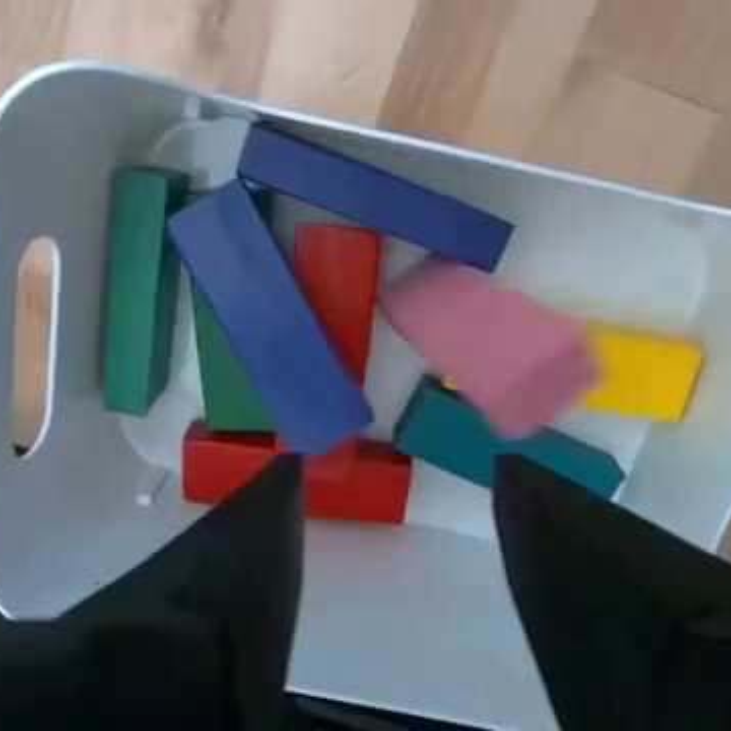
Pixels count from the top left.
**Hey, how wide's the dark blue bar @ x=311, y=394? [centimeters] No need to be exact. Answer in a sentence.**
The physical width of the dark blue bar @ x=311, y=394 comes out to 2 cm.

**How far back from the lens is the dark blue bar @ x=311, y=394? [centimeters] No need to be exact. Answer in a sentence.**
Seen from the camera, the dark blue bar @ x=311, y=394 lies at a depth of 19 cm.

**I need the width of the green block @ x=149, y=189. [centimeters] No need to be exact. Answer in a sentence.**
The span of the green block @ x=149, y=189 from edge to edge is 2 cm.

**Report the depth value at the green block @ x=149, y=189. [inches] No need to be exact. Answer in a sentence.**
The green block @ x=149, y=189 is at a depth of 7 in.

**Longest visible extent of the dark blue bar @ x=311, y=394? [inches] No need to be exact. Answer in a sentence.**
The longest side of the dark blue bar @ x=311, y=394 is approximately 3 in.

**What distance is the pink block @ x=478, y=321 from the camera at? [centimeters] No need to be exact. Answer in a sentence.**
From where the picture was taken, the pink block @ x=478, y=321 is about 17 cm away.

